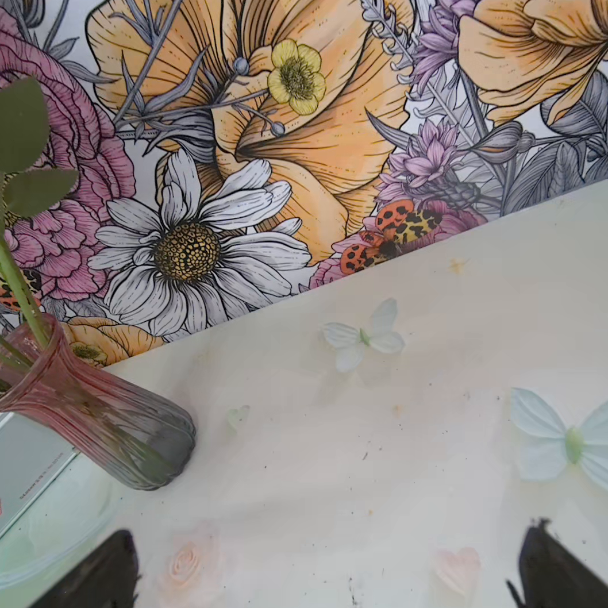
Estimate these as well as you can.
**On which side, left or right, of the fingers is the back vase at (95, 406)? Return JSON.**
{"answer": "left"}

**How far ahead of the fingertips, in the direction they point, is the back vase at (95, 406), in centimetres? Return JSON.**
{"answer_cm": 25.4}

